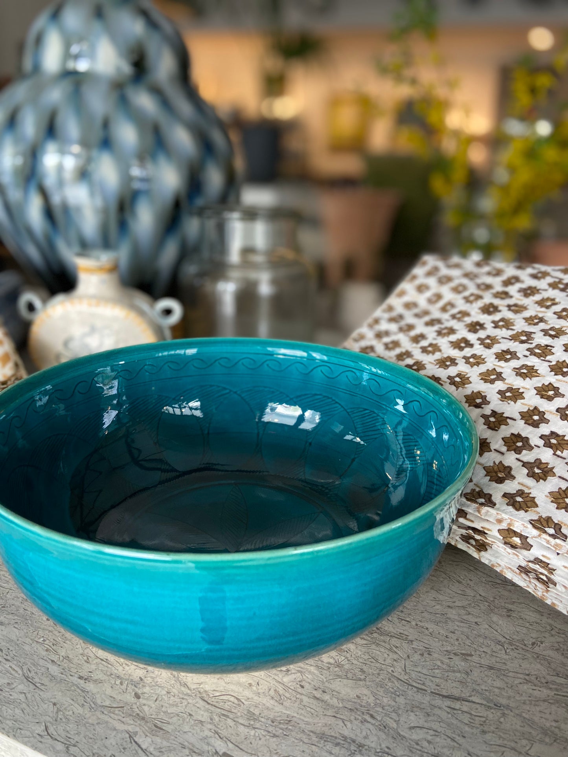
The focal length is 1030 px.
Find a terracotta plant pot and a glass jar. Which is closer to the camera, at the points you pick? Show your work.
Terracotta plant pot: at (357, 231), depth: about 259.0 cm
Glass jar: at (248, 277), depth: about 90.9 cm
Comparison: 90.9 < 259.0
Closer: glass jar
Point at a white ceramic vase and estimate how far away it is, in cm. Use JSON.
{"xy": [94, 314], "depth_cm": 81.9}
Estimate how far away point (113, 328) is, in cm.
82.1
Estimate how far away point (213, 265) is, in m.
0.910
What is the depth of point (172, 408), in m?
0.736
